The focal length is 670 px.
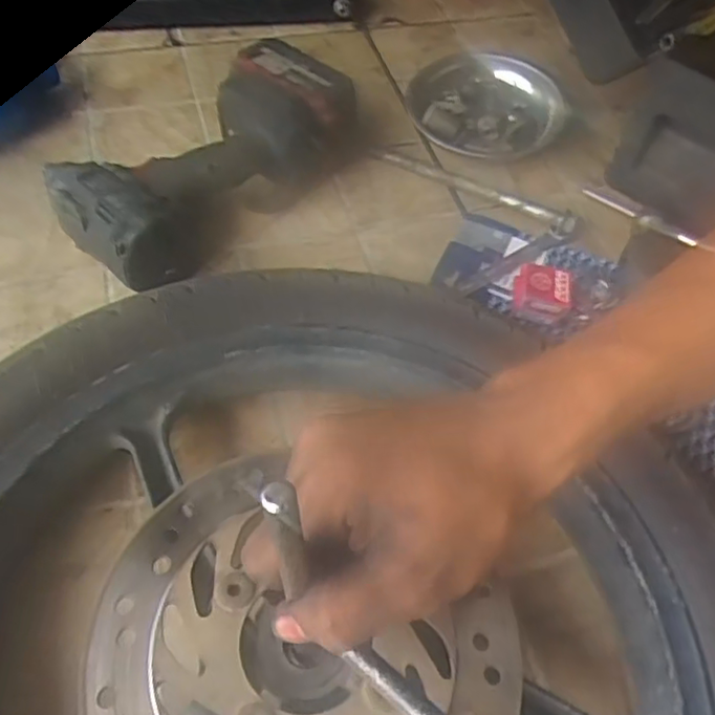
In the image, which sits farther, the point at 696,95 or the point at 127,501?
the point at 696,95

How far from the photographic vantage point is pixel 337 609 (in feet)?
0.74

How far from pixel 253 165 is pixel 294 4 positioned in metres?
0.27

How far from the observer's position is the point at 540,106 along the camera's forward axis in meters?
0.65

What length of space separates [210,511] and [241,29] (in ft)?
1.89

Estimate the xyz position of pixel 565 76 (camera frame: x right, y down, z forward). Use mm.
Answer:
(210, -284, 677)

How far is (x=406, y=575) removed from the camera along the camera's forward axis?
0.23 m

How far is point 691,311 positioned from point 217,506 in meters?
0.23

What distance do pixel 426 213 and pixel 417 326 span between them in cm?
20.0

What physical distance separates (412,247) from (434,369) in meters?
0.18

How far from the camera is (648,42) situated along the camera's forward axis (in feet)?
2.07

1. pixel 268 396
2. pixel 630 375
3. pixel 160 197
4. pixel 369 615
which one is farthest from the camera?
pixel 160 197

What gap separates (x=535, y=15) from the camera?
78.4 centimetres

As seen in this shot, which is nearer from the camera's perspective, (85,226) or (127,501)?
(127,501)

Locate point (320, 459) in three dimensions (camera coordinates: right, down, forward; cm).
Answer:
(-1.4, 3.8, 24.6)

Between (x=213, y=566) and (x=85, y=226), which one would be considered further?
(x=85, y=226)

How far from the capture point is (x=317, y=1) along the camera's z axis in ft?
2.35

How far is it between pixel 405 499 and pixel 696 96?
47.1cm

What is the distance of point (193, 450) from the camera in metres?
0.44

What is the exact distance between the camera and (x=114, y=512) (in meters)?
0.41

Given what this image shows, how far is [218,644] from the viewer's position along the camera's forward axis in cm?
29.0

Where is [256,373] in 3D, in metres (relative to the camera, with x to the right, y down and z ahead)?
(-0.064, 0.010, 0.424)

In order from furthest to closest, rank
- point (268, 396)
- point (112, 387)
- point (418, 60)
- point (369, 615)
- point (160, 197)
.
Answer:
point (418, 60) > point (160, 197) > point (268, 396) > point (112, 387) > point (369, 615)
